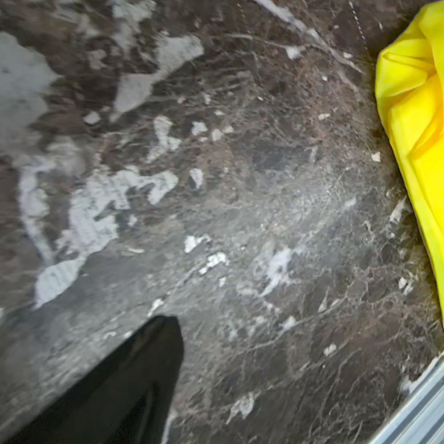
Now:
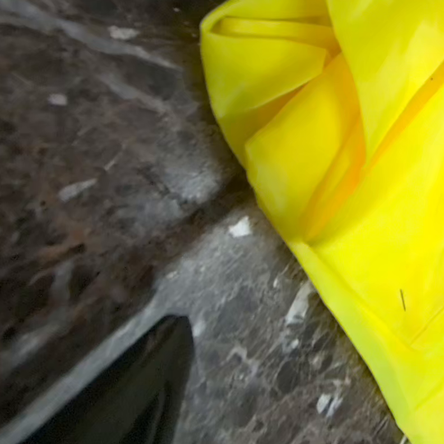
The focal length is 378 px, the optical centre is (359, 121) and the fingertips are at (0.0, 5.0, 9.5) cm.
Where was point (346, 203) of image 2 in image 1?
[431, 149]
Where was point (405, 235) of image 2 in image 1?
out of view
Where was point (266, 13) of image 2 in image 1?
[403, 53]
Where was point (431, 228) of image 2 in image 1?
out of view
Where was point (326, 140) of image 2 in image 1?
[425, 115]
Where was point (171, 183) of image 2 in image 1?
[354, 124]
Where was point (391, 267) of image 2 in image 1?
out of view
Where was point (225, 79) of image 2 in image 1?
[382, 80]
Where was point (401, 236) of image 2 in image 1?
out of view
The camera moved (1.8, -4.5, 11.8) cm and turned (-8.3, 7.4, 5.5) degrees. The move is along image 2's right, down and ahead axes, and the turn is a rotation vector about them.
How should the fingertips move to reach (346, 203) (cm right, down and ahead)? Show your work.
Same point in image 1: (431, 149)
Lens distortion: small
Without the rotation = (431, 149) rotated by (8.3, -7.4, -5.5) degrees = (381, 90)
Disparity in y = 90 - 203 = -113 px
Pixels from centre = 90 - 121 = -31 px
Depth = (focal length * move down - pixels from centre * move ahead) / disparity = (378 * (-4.5) - (-31) * 11.8) / (-113) = (-1701 - (-365.8)) / (-113) = -1335.2 / (-113) = 11.8 cm
Right of the camera: about -0.4 cm
Down from the camera: about 2.4 cm
From the fingertips = (right, down, depth) - fingertips = (-0.4, 2.4, 11.8) - (0.0, 5.0, 9.5) = (-0.4, -2.6, 2.3) cm
Between the fingers? no
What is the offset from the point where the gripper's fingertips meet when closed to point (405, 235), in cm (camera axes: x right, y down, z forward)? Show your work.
Same point in image 1: out of view, so can't triangulate
Depth by eye: about 14.4 cm
Right of the camera: about 1.7 cm
Down from the camera: about 4.1 cm
From the fingertips = (right, down, depth) - fingertips = (1.7, 4.1, 14.4) - (0.0, 5.0, 9.5) = (1.7, -0.9, 4.9) cm
Between the fingers? no
